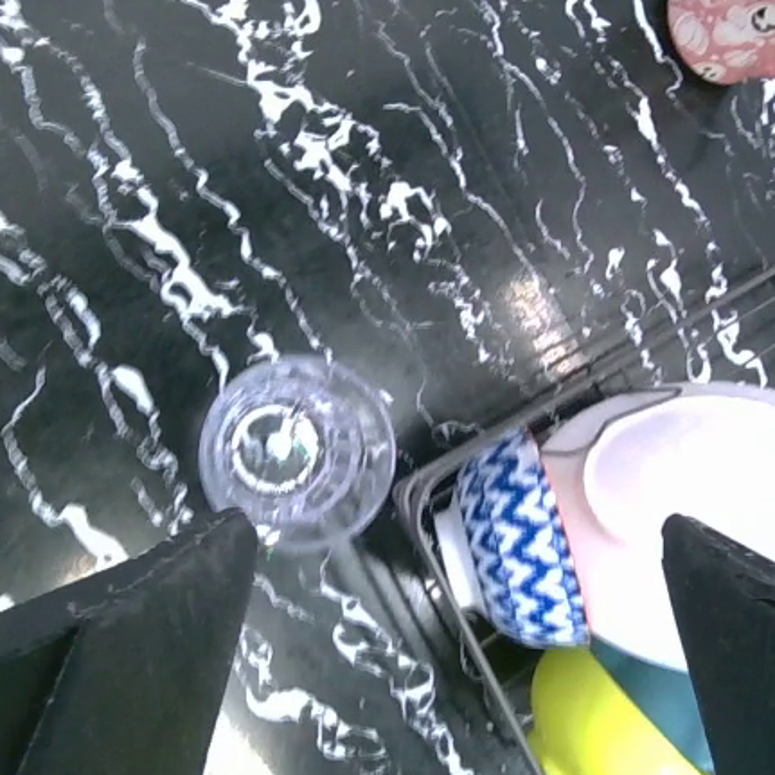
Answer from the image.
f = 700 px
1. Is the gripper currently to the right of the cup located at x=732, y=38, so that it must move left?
no
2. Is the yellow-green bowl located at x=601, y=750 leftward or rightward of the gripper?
right
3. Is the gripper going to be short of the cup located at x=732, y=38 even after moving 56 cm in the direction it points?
no
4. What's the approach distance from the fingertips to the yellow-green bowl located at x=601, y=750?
roughly 2.0 cm
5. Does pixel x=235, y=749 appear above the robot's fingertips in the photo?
no
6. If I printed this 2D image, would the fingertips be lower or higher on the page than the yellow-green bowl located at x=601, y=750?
higher
